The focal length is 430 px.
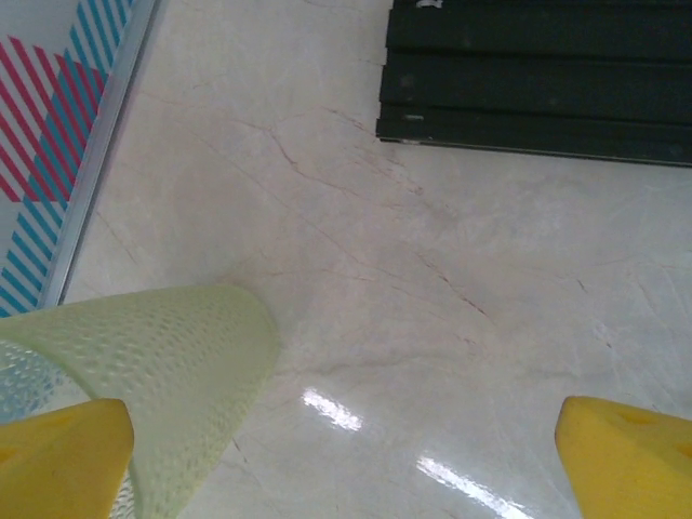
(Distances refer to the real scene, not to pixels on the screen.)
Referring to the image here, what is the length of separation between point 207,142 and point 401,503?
0.198m

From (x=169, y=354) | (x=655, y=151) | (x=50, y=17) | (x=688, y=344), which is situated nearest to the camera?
(x=169, y=354)

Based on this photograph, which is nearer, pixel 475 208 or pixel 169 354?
pixel 169 354

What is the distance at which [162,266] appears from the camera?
21.7 centimetres

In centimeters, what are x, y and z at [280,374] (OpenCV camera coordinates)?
(-2.9, 5.6, 21.0)

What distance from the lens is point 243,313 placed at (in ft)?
0.600

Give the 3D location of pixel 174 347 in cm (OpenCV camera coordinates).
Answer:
(-4.9, 2.6, 12.6)

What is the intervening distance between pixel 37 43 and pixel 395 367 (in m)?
0.240

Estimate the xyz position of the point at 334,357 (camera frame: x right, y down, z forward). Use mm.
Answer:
(-2, 46, 202)

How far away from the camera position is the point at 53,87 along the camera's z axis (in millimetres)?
232

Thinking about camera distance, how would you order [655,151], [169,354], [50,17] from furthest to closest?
[50,17], [655,151], [169,354]

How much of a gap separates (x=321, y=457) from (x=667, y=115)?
7.96 inches

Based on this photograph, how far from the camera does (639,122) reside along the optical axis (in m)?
0.145

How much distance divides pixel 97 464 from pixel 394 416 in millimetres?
142

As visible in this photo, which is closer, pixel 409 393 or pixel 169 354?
pixel 169 354

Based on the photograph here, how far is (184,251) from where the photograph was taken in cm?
21.3

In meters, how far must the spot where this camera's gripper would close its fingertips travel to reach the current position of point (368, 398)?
0.113

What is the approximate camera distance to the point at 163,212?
21.3cm

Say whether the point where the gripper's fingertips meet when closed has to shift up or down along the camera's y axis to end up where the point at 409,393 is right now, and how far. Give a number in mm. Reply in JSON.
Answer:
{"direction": "down", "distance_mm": 26}

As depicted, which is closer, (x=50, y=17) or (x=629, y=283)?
(x=629, y=283)

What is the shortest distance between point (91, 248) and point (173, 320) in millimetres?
123

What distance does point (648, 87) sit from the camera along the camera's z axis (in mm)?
142

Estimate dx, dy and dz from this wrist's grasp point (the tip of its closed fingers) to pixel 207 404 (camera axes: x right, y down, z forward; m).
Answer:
(-0.041, 0.009, 0.036)

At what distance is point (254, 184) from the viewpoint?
200 mm

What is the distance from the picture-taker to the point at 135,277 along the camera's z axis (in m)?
0.222

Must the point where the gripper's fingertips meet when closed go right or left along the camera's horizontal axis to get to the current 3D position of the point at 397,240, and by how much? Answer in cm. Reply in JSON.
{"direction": "right", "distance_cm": 2.5}

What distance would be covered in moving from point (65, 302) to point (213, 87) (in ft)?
0.479
